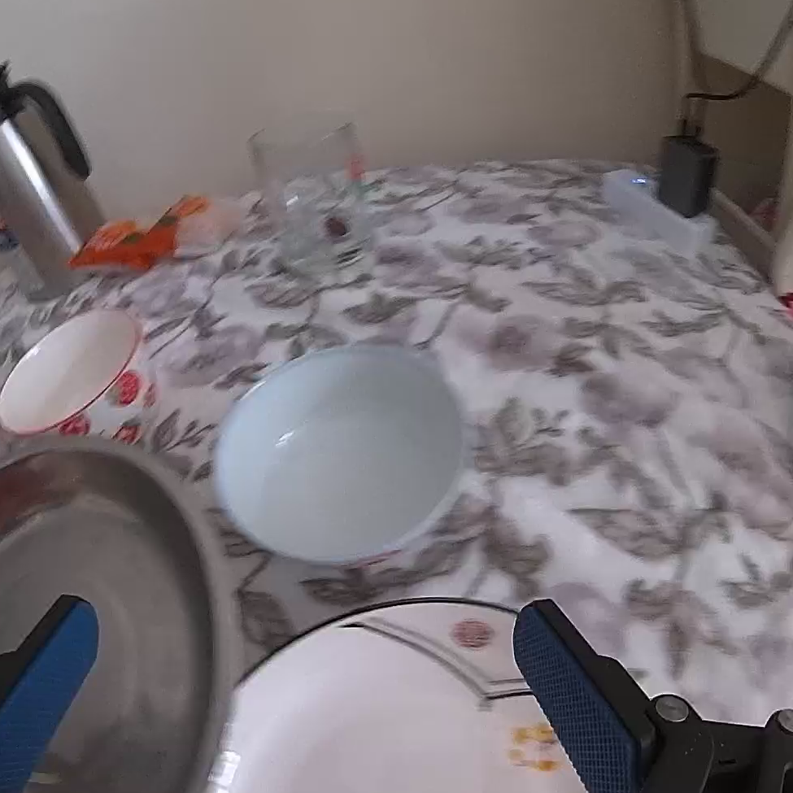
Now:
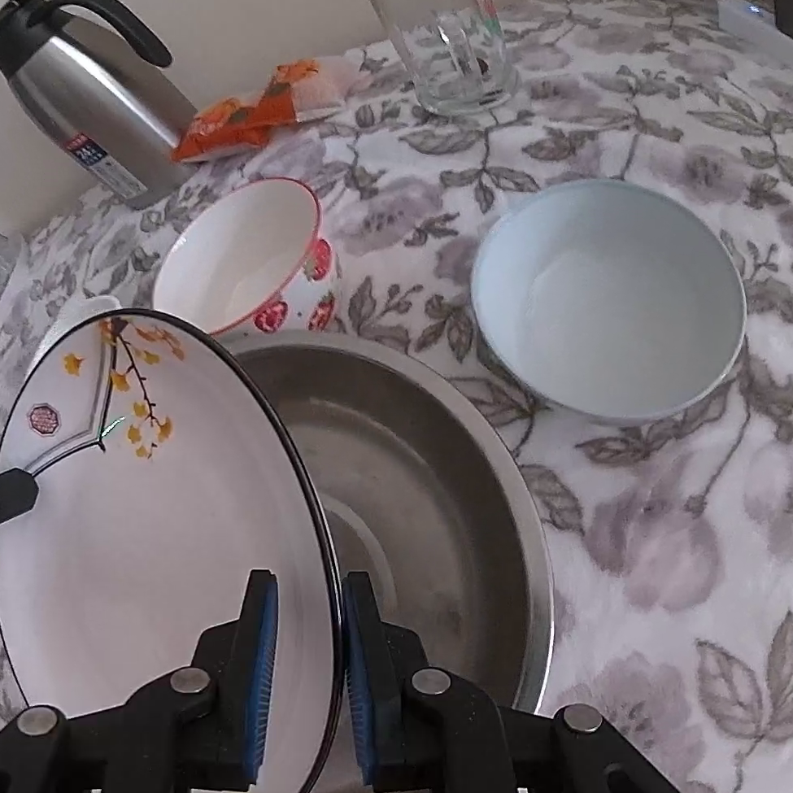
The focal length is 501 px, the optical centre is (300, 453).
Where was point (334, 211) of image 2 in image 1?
[172, 345]
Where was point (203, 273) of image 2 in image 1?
[49, 381]
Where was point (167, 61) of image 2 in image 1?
[86, 172]
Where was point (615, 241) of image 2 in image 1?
[375, 404]
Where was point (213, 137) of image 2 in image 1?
[105, 254]
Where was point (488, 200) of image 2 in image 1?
[296, 355]
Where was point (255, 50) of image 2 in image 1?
[172, 176]
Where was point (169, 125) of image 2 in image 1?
[76, 231]
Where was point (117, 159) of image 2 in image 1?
[25, 252]
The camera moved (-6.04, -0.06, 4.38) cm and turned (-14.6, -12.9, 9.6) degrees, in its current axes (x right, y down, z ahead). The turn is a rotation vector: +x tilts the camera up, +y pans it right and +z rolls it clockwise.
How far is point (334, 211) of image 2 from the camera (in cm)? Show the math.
Same point in image 1: (172, 345)
Lens distortion: too large to triangulate
Depth by eye ≈ 31.5 cm
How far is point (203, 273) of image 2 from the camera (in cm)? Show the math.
Same point in image 1: (49, 381)
Lens distortion: too large to triangulate
Depth by eye ≈ 30.9 cm
